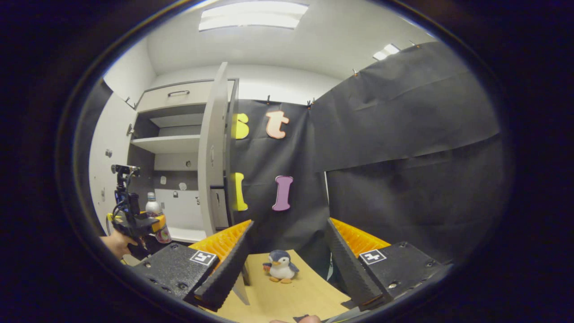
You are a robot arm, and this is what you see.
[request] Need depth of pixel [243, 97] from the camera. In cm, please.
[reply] The camera is 118.1 cm from pixel [243, 97].
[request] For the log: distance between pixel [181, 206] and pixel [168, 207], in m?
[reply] Around 0.098 m.
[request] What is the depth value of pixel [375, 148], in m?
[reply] Estimated at 0.608 m.
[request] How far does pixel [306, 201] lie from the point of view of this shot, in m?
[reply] The depth is 1.126 m.
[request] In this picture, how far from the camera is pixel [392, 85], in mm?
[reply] Approximately 453 mm.
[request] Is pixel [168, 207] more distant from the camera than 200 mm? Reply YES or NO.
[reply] YES
